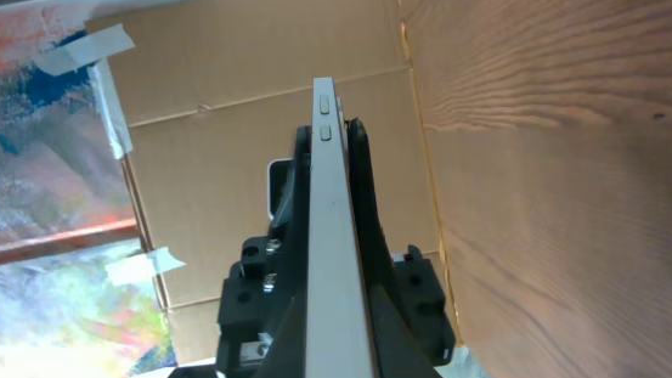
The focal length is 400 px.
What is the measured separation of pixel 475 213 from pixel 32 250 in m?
0.852

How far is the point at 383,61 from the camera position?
2.532ft

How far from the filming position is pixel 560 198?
1.197 feet

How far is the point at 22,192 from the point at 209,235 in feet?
1.236

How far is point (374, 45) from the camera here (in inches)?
30.20

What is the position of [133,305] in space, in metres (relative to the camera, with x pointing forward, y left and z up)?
(0.822, 0.423, -0.243)

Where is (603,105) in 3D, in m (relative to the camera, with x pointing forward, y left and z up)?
(0.283, -0.193, 0.061)

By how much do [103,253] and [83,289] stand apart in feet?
0.300

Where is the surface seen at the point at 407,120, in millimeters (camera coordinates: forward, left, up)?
(788, -143, 137)

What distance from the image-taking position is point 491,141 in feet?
1.601

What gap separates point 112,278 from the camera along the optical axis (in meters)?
0.809

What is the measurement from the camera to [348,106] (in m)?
0.782

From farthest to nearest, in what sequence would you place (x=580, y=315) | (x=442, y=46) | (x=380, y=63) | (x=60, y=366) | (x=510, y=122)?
(x=60, y=366), (x=380, y=63), (x=442, y=46), (x=510, y=122), (x=580, y=315)

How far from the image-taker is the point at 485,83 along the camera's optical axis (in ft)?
1.537

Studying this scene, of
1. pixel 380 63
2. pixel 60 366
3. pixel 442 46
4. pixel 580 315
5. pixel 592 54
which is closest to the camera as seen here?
pixel 592 54

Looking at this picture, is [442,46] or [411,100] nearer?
[442,46]

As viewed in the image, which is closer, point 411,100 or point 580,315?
point 580,315

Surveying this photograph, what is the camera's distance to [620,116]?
0.270 metres

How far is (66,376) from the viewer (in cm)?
84.2

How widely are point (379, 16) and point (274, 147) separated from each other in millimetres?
331

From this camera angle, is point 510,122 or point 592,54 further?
point 510,122

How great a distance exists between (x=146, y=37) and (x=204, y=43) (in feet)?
0.370

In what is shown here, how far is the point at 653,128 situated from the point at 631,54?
0.049m
